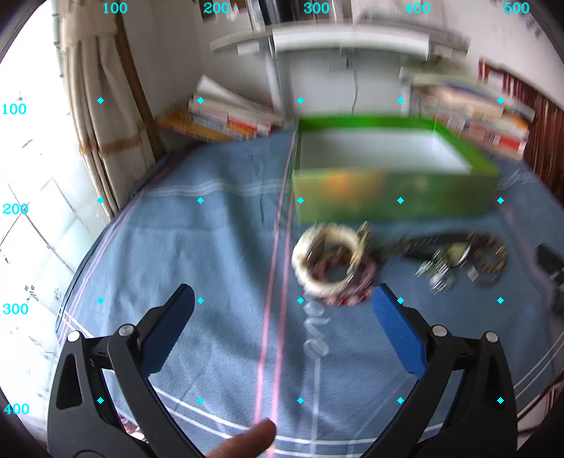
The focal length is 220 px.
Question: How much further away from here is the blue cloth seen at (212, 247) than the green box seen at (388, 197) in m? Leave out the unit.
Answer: 0.045

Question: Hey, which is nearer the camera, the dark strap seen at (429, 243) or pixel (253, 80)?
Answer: dark strap seen at (429, 243)

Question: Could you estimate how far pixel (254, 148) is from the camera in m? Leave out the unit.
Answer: 0.441

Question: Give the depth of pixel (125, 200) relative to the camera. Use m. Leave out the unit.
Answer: 0.387

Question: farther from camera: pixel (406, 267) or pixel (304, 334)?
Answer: pixel (406, 267)

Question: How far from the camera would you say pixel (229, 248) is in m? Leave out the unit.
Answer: 0.250

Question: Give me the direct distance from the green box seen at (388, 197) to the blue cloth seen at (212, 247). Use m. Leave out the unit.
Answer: 0.215

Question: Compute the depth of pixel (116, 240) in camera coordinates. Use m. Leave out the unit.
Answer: 0.304

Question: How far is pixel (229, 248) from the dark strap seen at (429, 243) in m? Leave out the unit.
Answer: 0.218

